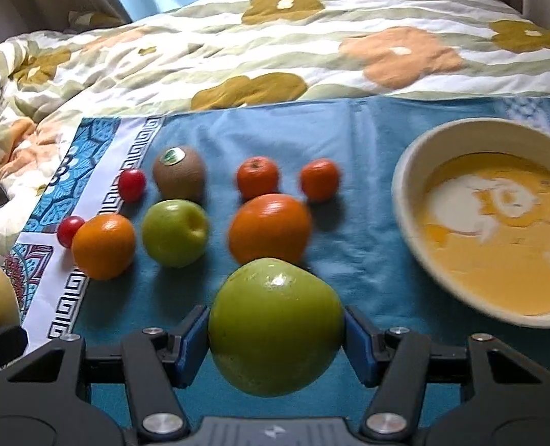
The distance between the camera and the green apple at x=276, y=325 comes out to 11.7 cm.
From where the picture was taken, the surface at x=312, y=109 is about 40.0 cm away.
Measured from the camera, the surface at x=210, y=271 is 29.4 cm away.
